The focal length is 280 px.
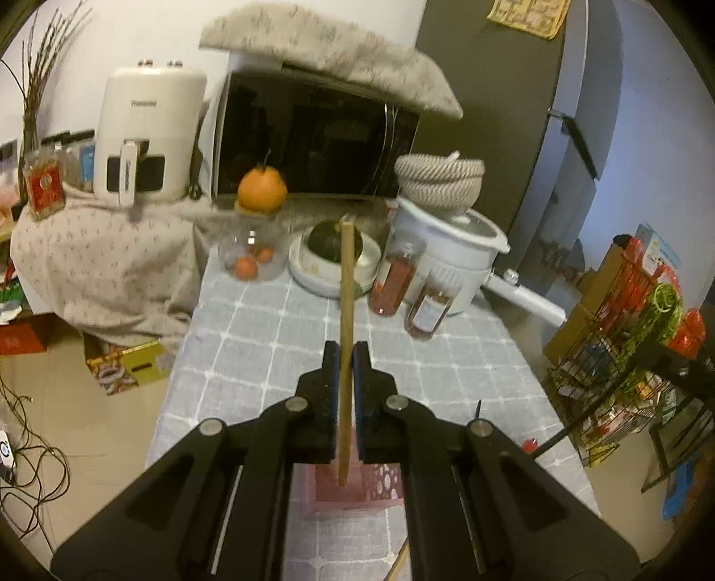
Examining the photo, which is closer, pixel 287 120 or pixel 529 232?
pixel 287 120

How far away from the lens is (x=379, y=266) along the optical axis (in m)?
0.468

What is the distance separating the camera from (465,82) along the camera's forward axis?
594mm

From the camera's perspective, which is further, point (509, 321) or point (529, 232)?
point (509, 321)

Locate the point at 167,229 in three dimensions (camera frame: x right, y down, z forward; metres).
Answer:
(-0.336, -0.098, 0.434)

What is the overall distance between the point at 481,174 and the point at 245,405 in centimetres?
51.5

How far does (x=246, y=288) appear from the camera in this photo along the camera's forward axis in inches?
17.73

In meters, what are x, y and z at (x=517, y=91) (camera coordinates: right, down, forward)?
(0.442, -0.489, 0.474)

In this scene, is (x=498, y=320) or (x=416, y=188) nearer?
(x=416, y=188)

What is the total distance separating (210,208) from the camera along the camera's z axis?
492mm

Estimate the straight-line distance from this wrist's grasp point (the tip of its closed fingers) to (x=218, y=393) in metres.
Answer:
0.233

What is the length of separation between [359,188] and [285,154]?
19.9cm

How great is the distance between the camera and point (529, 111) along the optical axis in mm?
468

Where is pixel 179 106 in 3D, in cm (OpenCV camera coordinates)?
(-31.1, -32.8, 36.7)

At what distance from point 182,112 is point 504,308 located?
3.711 feet

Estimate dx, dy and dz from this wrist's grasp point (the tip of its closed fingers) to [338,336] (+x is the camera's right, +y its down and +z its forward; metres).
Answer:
(-0.011, 0.048, 0.282)

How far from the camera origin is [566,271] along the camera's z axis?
2006 millimetres

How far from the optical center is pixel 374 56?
1.332ft

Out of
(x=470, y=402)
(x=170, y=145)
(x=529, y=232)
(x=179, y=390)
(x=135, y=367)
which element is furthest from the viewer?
(x=529, y=232)

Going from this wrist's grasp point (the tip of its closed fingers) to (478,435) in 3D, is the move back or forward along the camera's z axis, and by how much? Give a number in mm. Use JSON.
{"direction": "back", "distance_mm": 76}

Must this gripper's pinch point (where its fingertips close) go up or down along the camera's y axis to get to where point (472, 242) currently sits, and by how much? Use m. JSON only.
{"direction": "up", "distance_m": 0.097}

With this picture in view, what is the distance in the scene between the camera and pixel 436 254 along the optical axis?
438mm

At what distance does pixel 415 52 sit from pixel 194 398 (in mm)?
738

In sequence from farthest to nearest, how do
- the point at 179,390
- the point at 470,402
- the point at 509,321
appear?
the point at 509,321, the point at 470,402, the point at 179,390

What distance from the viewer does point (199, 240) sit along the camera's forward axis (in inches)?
18.95

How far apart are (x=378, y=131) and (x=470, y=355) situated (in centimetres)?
49.0

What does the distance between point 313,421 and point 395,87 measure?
1.984ft
